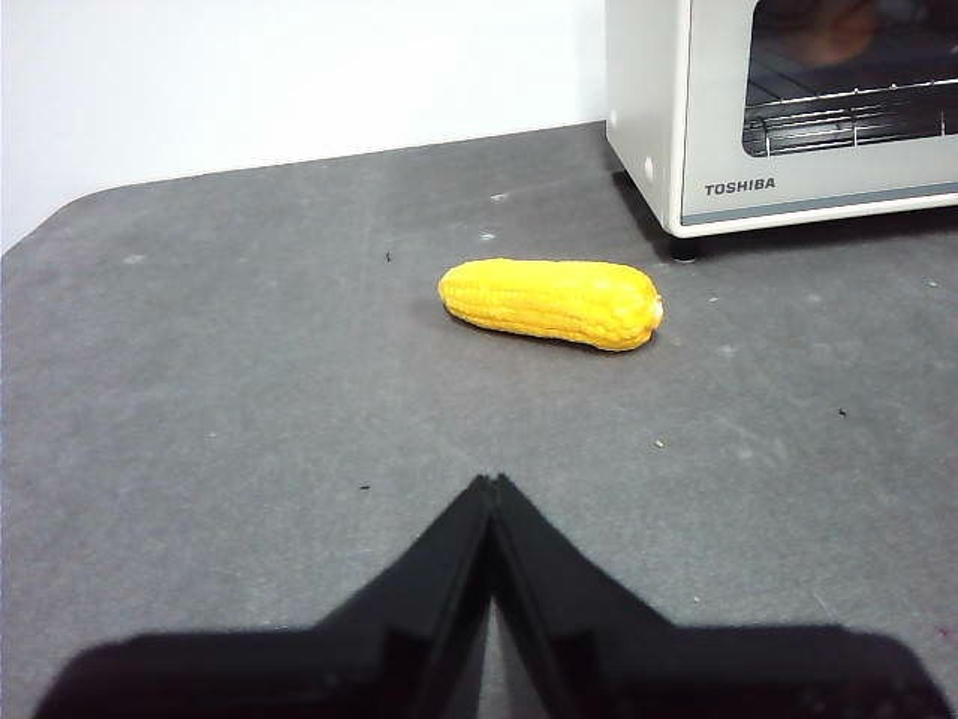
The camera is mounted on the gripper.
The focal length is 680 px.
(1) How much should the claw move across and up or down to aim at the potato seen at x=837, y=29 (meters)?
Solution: 0.18m to the right, 0.11m up.
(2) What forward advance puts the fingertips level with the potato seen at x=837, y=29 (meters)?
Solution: 0.29m.
